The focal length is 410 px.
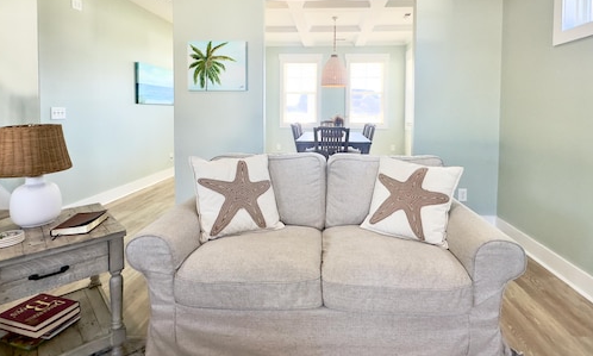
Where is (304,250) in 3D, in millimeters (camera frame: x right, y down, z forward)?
(36, 325, 1840)

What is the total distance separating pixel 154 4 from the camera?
5.83 metres

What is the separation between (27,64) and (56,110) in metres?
0.49

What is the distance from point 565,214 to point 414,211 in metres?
1.37

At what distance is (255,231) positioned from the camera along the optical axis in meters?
2.08

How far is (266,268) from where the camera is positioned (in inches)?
65.8

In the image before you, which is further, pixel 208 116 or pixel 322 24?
pixel 322 24

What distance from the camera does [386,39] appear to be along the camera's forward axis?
7809 mm

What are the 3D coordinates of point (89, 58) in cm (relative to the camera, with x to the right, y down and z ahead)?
(-238, -137, 485)

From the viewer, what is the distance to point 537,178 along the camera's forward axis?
3016mm

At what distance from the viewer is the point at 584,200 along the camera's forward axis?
2.46m

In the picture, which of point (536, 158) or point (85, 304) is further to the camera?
point (536, 158)

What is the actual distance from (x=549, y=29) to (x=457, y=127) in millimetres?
1133

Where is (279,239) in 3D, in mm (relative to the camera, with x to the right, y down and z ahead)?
(-81, 293, 1951)

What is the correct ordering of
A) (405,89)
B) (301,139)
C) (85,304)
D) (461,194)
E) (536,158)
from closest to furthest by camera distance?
(85,304)
(536,158)
(461,194)
(301,139)
(405,89)

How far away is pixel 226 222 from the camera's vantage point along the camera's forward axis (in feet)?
6.58

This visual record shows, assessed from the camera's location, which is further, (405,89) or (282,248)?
(405,89)

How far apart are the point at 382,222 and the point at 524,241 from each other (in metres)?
1.82

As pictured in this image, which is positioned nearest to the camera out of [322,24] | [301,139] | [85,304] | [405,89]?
[85,304]

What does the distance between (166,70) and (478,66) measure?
4956 millimetres

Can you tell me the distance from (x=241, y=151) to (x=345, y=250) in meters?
2.38

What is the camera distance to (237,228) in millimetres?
2020

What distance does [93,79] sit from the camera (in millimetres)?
4932
